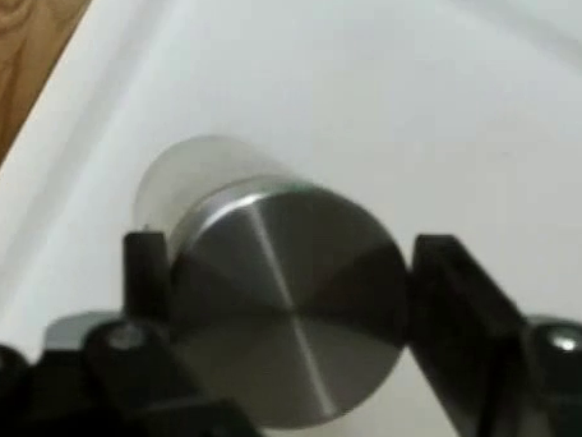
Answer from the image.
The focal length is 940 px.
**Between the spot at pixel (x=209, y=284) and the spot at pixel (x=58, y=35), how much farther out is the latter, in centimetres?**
100.9 centimeters

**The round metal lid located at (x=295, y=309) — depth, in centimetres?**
16.8 centimeters

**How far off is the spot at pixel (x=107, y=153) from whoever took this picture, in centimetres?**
25.7 centimeters

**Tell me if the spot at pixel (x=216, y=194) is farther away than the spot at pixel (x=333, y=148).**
Nope

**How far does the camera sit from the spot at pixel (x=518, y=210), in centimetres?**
27.5 centimeters

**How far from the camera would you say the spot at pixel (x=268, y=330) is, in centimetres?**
16.7 centimeters

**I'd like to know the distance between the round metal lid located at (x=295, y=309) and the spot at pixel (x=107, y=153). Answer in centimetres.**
10.8 centimeters

